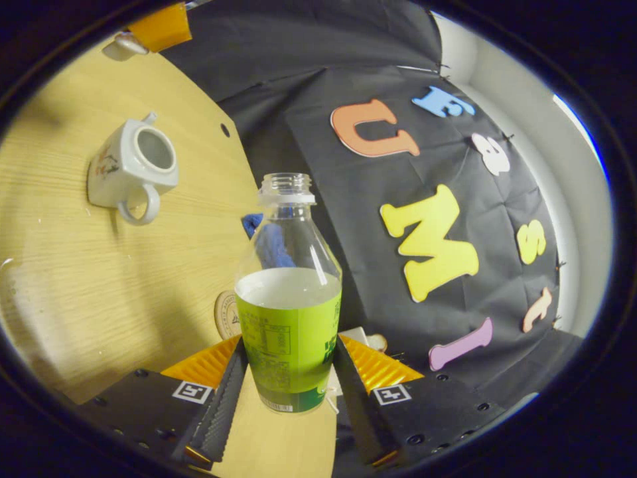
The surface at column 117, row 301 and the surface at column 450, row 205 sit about 0.854 m from each other.
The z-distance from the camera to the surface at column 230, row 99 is 0.721 m.
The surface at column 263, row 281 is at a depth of 0.093 m.
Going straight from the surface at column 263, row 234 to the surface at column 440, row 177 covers 0.786 m.
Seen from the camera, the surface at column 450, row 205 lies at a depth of 0.641 m.
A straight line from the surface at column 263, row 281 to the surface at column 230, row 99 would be 1.055 m long.
